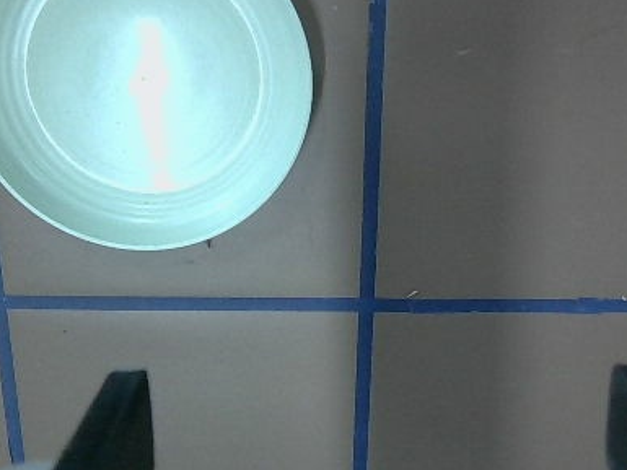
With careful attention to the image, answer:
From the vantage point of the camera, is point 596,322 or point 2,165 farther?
point 596,322

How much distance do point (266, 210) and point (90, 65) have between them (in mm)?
134

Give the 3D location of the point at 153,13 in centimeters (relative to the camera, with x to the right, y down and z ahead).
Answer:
(-9.0, -12.5, 42.5)

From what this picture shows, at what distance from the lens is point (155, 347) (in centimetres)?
50.8

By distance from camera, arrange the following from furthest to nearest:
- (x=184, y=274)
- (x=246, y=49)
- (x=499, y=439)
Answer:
1. (x=499, y=439)
2. (x=184, y=274)
3. (x=246, y=49)

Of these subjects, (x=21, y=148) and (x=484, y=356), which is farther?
(x=484, y=356)

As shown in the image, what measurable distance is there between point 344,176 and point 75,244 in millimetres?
174

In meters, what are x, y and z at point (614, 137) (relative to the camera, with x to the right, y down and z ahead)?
(0.181, -0.059, 0.454)

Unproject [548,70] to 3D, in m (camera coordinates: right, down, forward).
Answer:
(0.137, -0.096, 0.440)

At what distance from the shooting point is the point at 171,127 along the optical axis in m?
0.448

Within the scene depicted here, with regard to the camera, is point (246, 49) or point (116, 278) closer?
point (246, 49)

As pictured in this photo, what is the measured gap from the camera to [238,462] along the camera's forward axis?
1.774 feet

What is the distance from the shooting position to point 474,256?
19.00 inches

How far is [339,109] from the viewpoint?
0.449 meters

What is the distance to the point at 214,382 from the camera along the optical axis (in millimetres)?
517

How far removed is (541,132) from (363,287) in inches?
5.75

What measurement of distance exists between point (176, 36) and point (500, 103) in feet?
0.632

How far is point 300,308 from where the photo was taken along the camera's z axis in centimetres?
49.6

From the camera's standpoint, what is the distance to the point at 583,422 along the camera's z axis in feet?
1.729

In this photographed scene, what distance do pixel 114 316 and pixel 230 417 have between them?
0.345 ft

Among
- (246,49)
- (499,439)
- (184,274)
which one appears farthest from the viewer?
(499,439)

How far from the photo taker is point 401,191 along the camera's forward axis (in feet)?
1.533

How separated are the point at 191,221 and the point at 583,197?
9.47 inches
